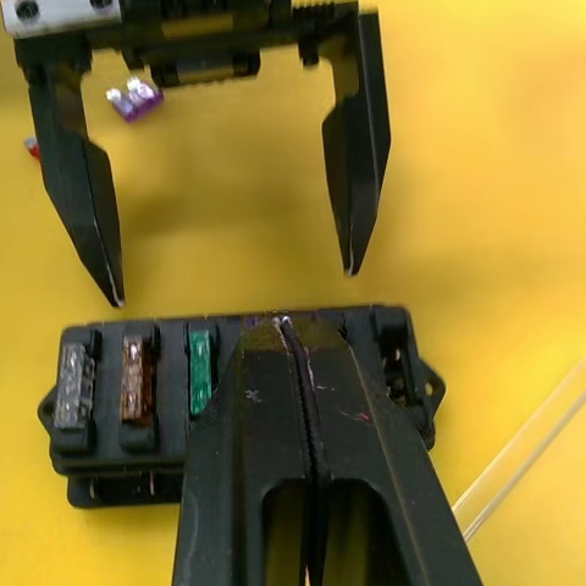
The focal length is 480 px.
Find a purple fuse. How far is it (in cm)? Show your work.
Pixel: (132, 98)
Endpoints: (126, 83), (146, 113)
Apparent size = √((146 - 126)² + (113 - 83)²) = 36 px
Real size ≈ 1.5 cm
Depth = focal length × real size / apparent size = 480 × 1.5 / 36 = 20.0 cm
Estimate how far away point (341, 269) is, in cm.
16.3
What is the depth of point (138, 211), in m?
0.174
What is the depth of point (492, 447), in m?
0.138
